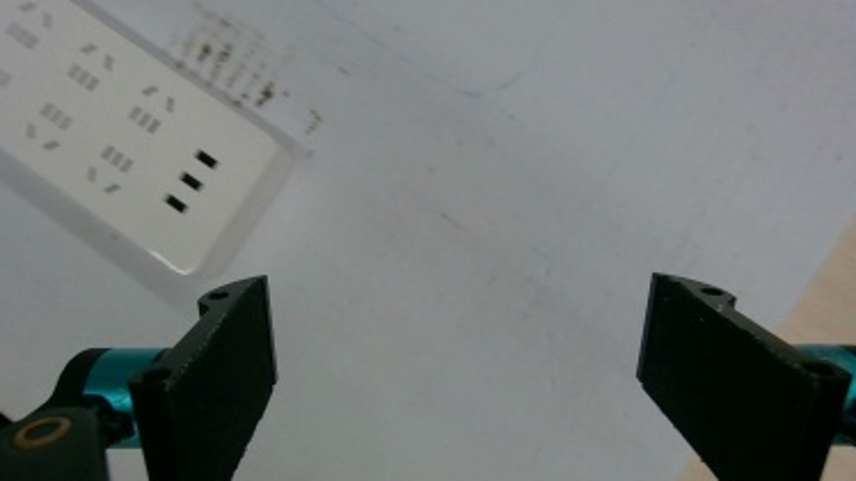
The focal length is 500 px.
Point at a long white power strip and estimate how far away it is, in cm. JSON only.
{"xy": [35, 72], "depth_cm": 26.4}
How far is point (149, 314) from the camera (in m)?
0.287
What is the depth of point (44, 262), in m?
0.290
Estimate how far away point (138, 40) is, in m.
0.295
